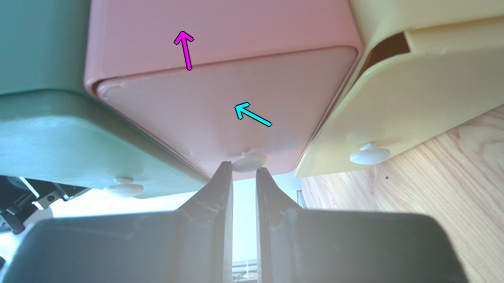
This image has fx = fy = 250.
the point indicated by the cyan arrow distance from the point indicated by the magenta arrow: 1 in
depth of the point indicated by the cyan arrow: 3 in
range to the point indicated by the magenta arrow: 3 in
